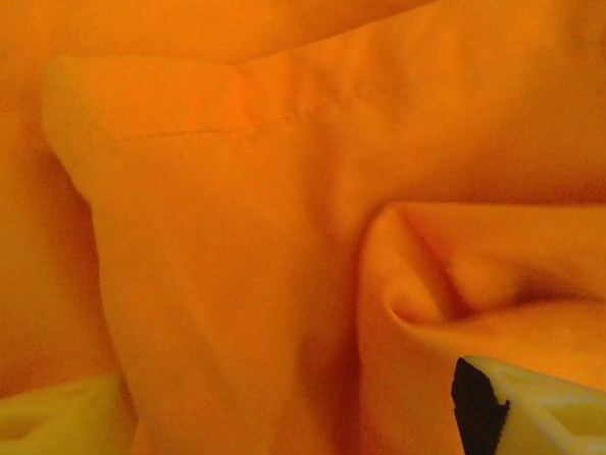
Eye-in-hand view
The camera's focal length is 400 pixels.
Distance of the spot at x=57, y=51 from the lens? Tell me briefly.
=> Estimated at 101mm.
I need to know which is nearer the camera, the spot at x=28, y=259 or the spot at x=532, y=428. Tell me briefly.
=> The closer one is the spot at x=532, y=428.
Please give distance of the spot at x=532, y=428 from the spot at x=6, y=98. Tell me briefly.
=> Straight line: 133mm.
Estimate how far from the lens the spot at x=21, y=311 is. Tell me briefly.
=> About 98mm from the camera.
